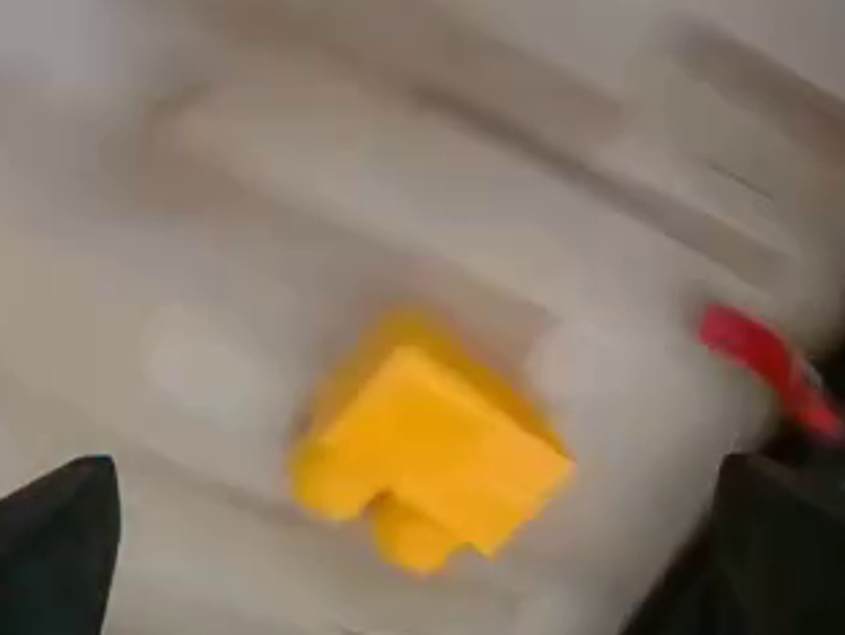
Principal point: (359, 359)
Using a camera-centered coordinate system with x right, y down, z forward, where is the red clamp, in m?
Answer:
0.129, 0.009, 0.275
